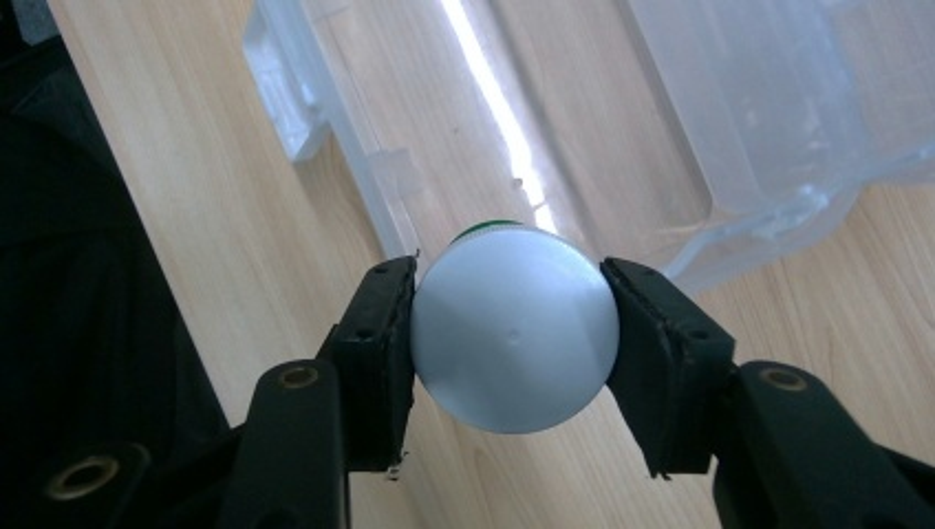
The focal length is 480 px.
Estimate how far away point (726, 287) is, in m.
0.288
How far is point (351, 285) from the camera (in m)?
0.289
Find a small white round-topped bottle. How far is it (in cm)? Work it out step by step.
Pixel: (512, 329)
Edge pixels: (514, 225), (514, 433)
Size in pixels = 433 - 225 = 208 px
Physical size: about 3.7 cm
Distance from the camera = focal length * physical size / size in pixels = 480 * 3.7 / 208 = 8.5 cm
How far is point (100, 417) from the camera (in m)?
0.341
